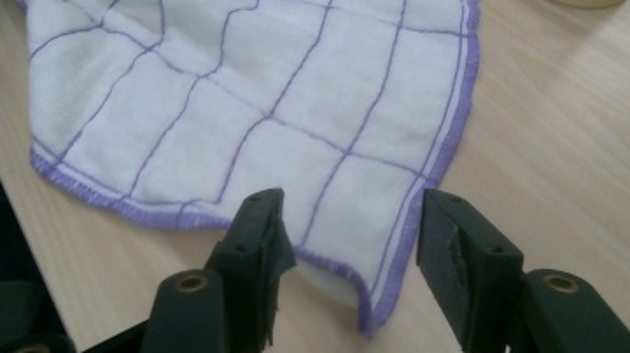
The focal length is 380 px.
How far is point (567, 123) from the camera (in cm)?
18.6
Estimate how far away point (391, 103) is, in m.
0.195
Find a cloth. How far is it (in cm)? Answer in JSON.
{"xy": [223, 91], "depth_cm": 20.1}
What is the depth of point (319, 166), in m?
0.180
